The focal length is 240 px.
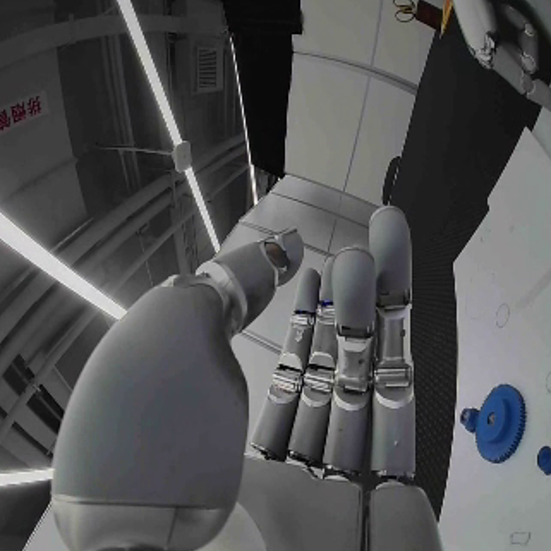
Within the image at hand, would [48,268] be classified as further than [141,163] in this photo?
No

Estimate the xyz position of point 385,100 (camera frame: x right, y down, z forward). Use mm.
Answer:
(739, -938, 1345)

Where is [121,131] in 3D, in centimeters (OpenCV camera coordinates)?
(-160.0, -133.2, 202.9)

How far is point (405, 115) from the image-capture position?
133.5 cm

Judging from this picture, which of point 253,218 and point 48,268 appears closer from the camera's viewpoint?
point 48,268

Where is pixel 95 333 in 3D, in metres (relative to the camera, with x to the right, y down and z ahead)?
(-1.742, 0.402, 1.780)

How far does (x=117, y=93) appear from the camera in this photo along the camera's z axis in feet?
5.98

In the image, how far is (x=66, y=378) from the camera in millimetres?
1491

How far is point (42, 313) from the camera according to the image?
118.8 cm

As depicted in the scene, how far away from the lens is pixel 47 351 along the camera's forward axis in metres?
1.34

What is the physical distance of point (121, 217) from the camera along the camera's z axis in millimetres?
1753

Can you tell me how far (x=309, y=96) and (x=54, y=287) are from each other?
2294mm

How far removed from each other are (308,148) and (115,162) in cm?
196.4

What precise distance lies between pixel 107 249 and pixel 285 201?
1660mm

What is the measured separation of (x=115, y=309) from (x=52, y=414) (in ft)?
4.44

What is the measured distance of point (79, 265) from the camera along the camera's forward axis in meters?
1.49

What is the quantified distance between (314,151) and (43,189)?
2138mm

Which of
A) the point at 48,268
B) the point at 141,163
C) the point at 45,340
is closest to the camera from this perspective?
the point at 48,268

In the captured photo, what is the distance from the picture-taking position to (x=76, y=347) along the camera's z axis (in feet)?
5.25

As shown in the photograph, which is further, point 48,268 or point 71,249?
point 71,249

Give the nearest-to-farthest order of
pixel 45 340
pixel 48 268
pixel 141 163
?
pixel 48 268, pixel 45 340, pixel 141 163

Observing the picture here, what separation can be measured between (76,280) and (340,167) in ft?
6.59

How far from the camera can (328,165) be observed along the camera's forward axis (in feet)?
6.19
